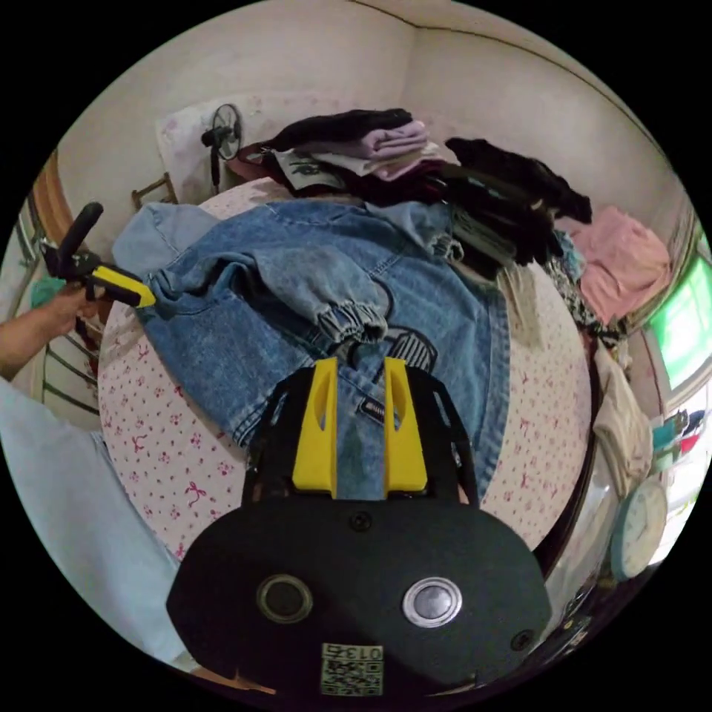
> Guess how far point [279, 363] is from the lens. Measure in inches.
approx. 9.5 in
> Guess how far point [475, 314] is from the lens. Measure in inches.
approx. 14.1 in
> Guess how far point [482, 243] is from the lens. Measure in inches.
approx. 15.7 in
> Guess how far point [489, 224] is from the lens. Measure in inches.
approx. 14.3 in
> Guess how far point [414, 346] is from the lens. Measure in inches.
approx. 12.0 in
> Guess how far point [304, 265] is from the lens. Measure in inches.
approx. 10.0 in
